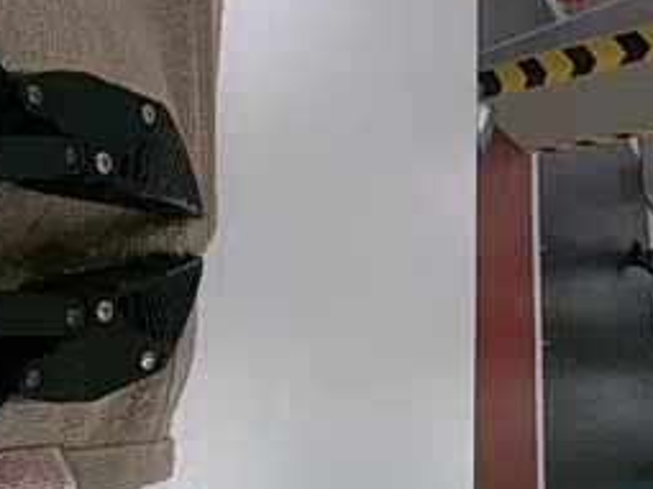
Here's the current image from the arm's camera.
Relative to the camera, the spot at (x=620, y=270) sits at a depth of 457 centimeters.
As for the spot at (x=411, y=449) and the spot at (x=259, y=88), the farther away is the spot at (x=411, y=449).
The range from the camera to the spot at (x=505, y=1) is 219 centimeters.
By my estimate, the spot at (x=434, y=436) is 36 centimeters from the camera.
By my estimate, the spot at (x=203, y=436) is 23 centimeters from the camera.
From the lens, the spot at (x=644, y=165) is about 594 centimeters away.
In the real scene, the spot at (x=620, y=270) and the spot at (x=505, y=1) are separated by 324 centimeters, point to point.
